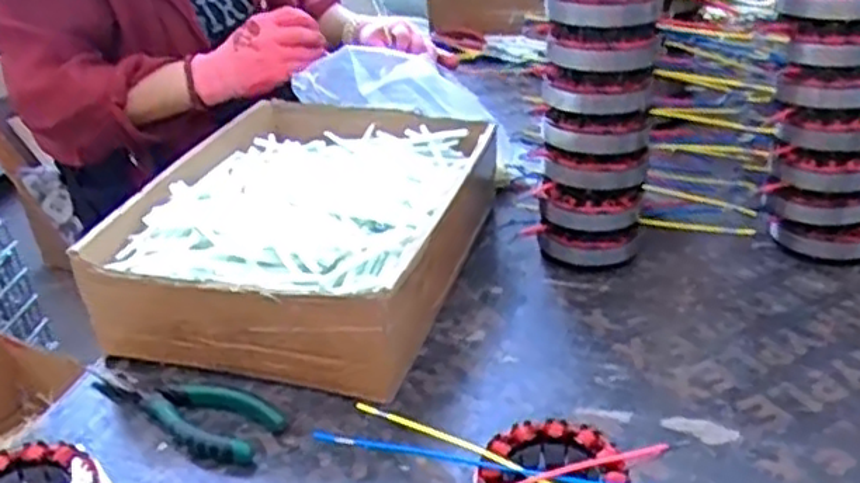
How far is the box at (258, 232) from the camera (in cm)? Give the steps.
Edge pixels: (69, 251), (468, 251)
True size across the line of sight ~ 33.8 cm
Size in the image = 468 - 69 = 399 px
Focal length ~ 840 px
Depth = focal length * true size / size in the image = 840 * 33.8 / 399 = 71.2 cm
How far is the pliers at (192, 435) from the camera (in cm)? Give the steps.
Edge pixels: (97, 389), (287, 421)
True size across the line of sight ~ 13.2 cm
Size in the image = sqrt((287 - 97)**2 + (421 - 389)**2) = 193 px
Depth = focal length * true size / size in the image = 840 * 13.2 / 193 = 57.5 cm
